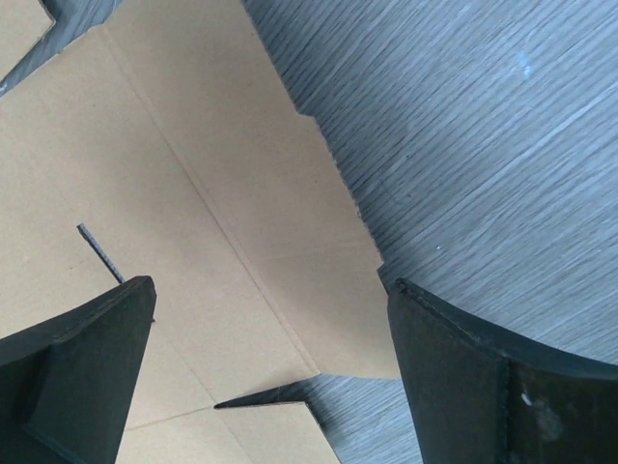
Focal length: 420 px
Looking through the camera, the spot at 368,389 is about 20.9cm away.
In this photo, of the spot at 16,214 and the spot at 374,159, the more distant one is the spot at 16,214.
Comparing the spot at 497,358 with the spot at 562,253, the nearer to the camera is the spot at 497,358.
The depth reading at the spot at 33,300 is 21.2cm.
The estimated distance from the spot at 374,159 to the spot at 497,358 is 9.3cm.
